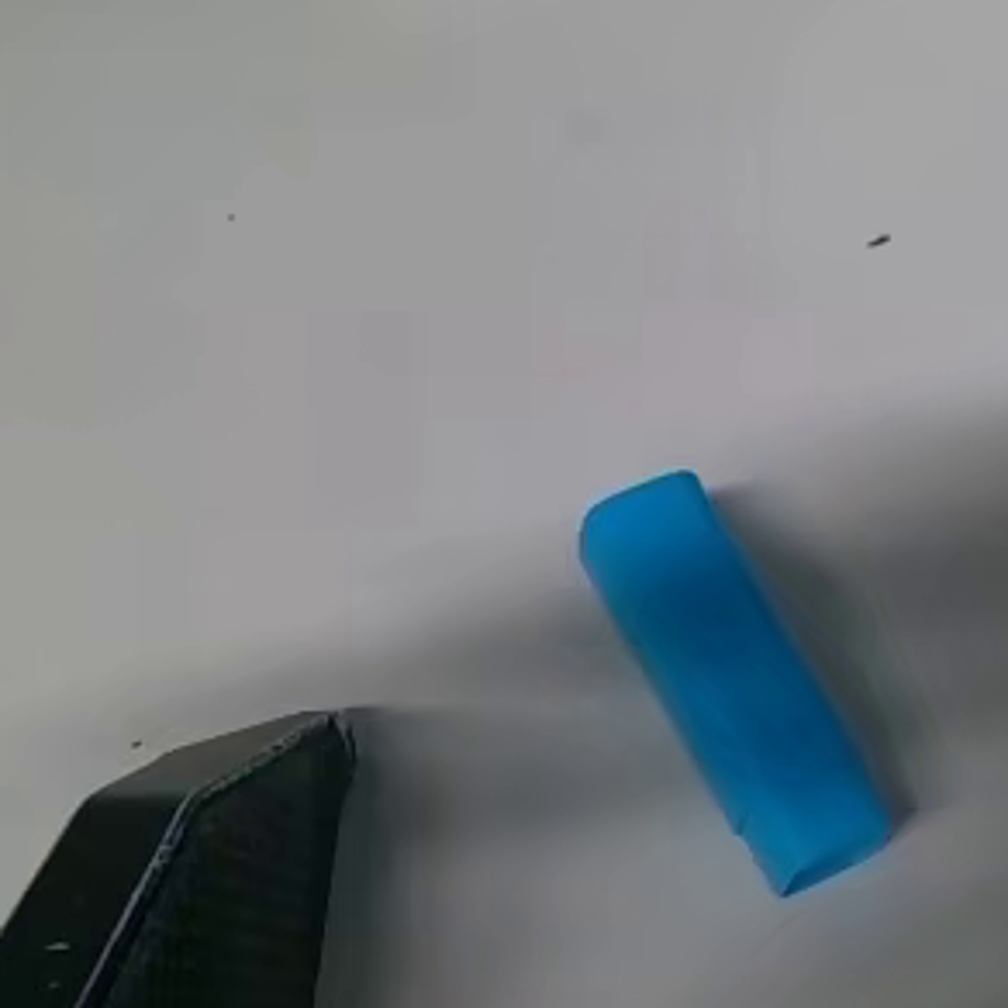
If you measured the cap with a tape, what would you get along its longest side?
I'd put the cap at 34 mm.
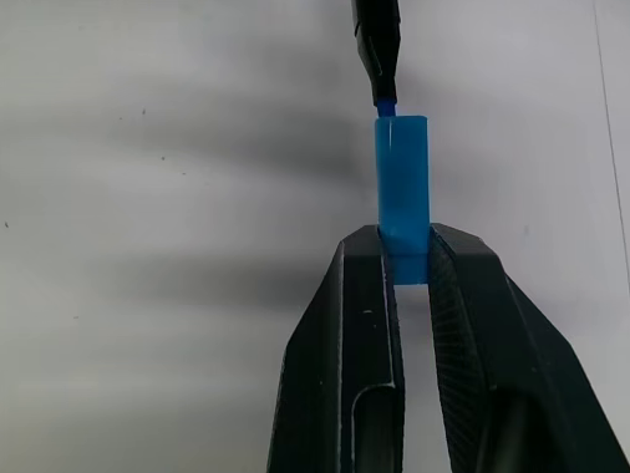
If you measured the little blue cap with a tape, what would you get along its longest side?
I'd put the little blue cap at 33 mm.
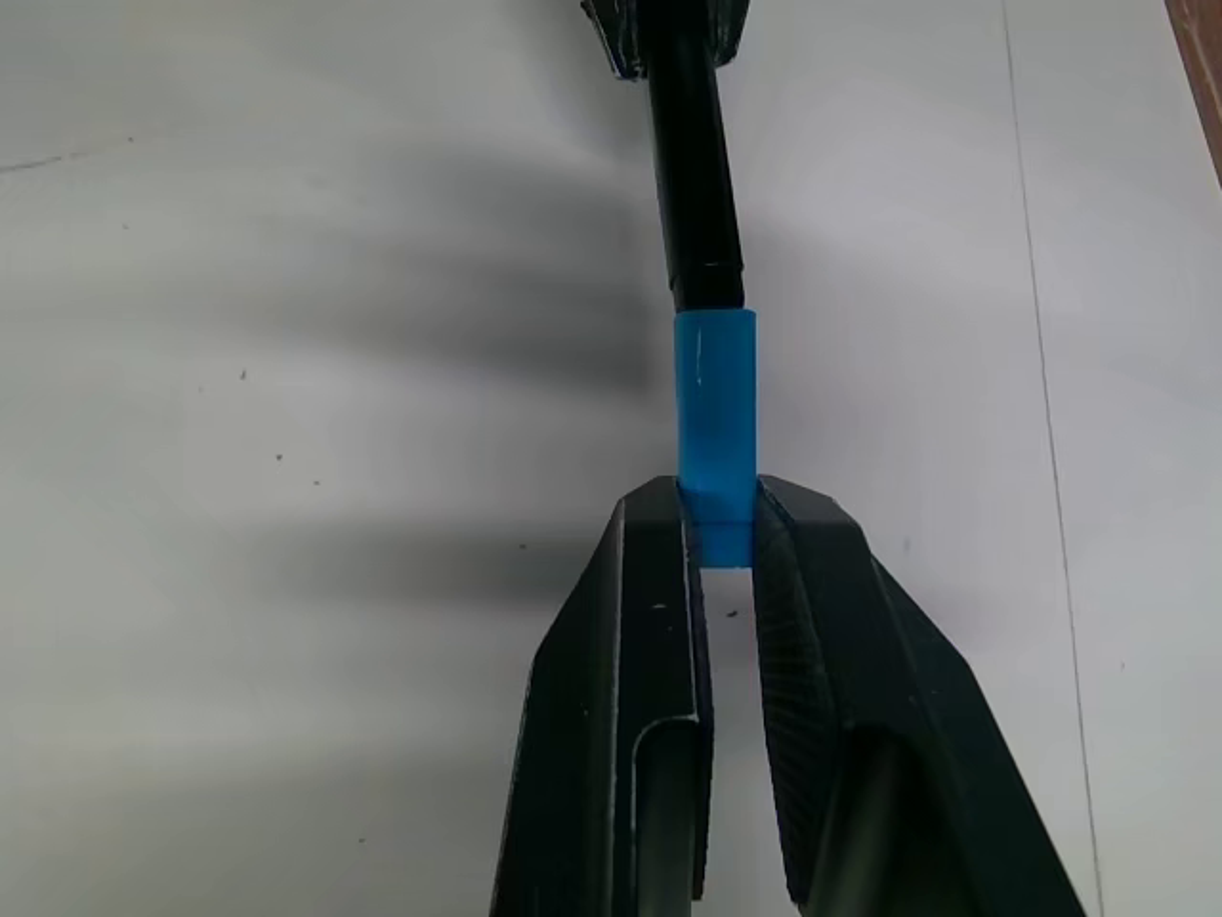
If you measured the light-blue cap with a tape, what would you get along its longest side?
I'd put the light-blue cap at 32 mm.
